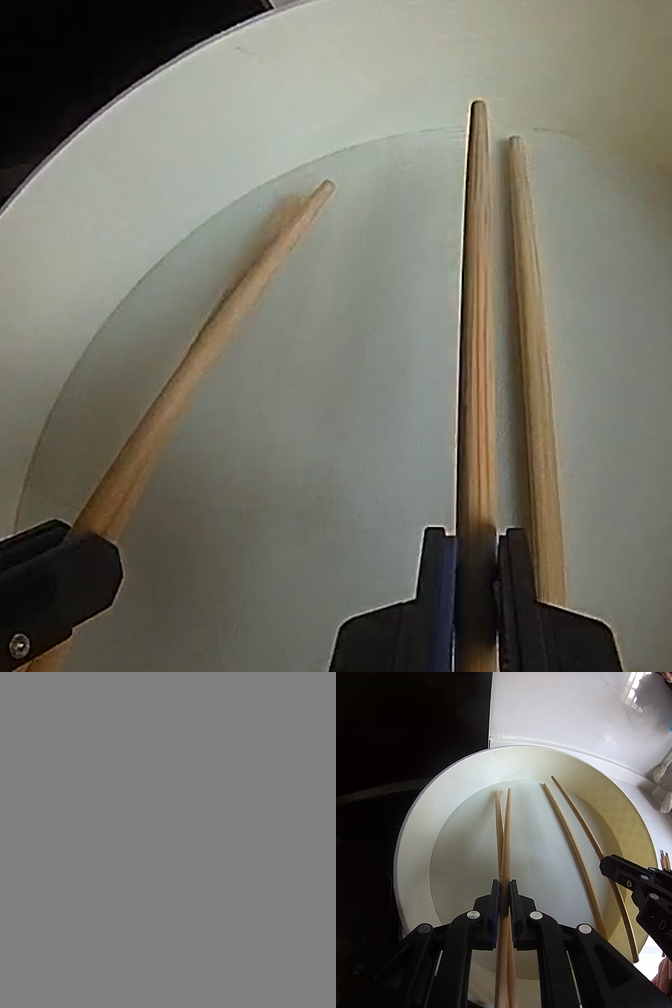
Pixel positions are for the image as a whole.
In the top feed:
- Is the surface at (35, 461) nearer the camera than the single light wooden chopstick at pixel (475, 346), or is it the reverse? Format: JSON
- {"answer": "single light wooden chopstick at pixel (475, 346)"}
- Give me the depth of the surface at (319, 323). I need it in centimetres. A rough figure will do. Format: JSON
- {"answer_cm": 22}
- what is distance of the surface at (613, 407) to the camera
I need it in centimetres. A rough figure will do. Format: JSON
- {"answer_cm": 17}
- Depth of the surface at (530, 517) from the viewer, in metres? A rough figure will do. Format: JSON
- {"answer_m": 0.16}
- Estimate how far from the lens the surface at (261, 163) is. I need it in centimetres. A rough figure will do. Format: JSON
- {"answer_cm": 25}
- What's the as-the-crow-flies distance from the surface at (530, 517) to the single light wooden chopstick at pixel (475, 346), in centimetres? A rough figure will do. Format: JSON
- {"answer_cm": 4}
